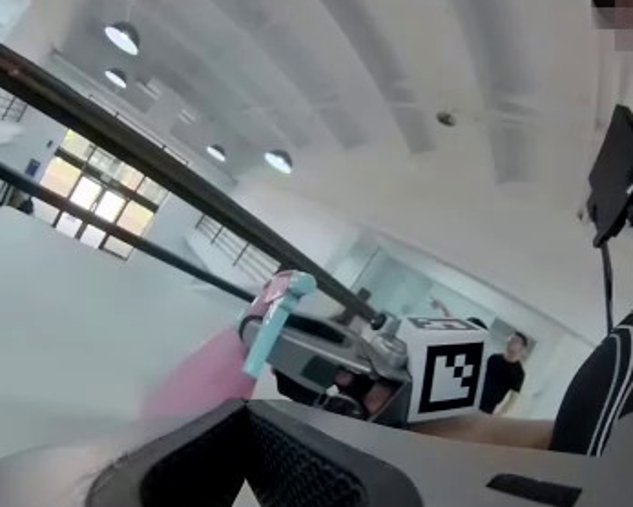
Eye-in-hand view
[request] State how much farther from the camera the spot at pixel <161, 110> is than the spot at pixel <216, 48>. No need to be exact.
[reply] ~1.2 metres
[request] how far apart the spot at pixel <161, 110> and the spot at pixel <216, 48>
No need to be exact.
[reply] ~2.2 metres
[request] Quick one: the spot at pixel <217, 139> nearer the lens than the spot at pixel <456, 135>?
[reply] no
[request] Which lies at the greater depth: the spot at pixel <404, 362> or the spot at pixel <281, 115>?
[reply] the spot at pixel <281, 115>
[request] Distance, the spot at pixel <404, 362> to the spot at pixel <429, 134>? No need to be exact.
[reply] ~4.9 metres
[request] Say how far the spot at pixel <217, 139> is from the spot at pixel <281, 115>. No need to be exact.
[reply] ~1.9 metres
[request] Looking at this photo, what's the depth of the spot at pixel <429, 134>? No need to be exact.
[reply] ~4.3 metres
